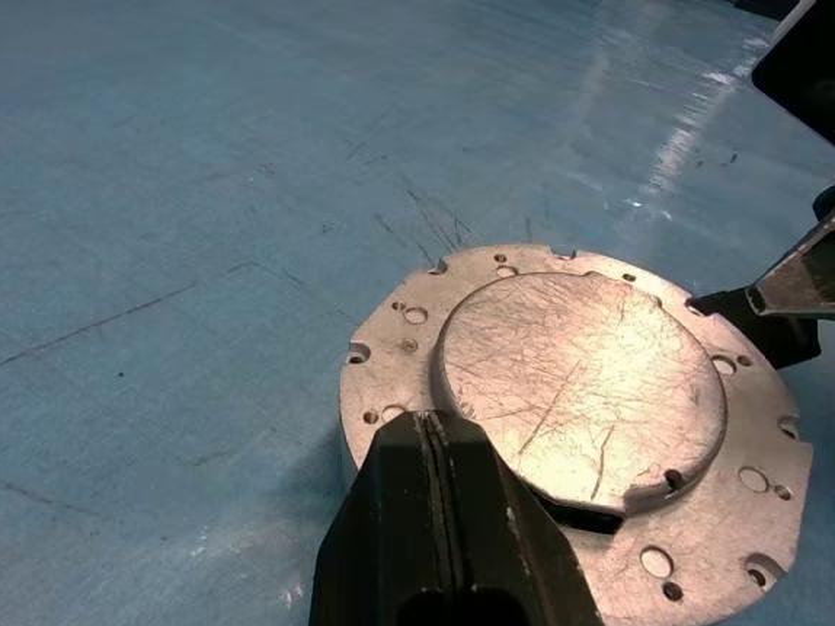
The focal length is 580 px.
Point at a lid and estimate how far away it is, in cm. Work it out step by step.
Pixel: (579, 387)
Endpoints: (486, 285), (682, 482)
Apparent size = √((682 − 486)² + (482 − 285)²) = 278 px
Actual size ≈ 5.6 cm
Distance from the camera = focal length × actual size / apparent size = 580 × 5.6 / 278 = 11.7 cm
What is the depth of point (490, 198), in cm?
24.3
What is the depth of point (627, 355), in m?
0.12
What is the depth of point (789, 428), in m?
0.11
